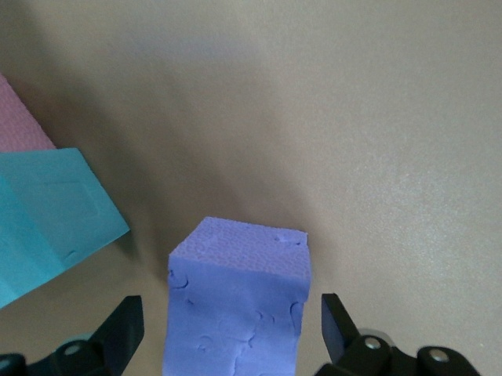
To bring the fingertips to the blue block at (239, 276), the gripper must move 1 cm to the right, 3 cm up and 4 cm back.
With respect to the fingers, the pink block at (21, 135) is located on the left.
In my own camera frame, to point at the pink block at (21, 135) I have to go up.
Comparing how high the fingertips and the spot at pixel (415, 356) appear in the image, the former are higher.
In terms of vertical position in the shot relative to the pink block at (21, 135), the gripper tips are further down.
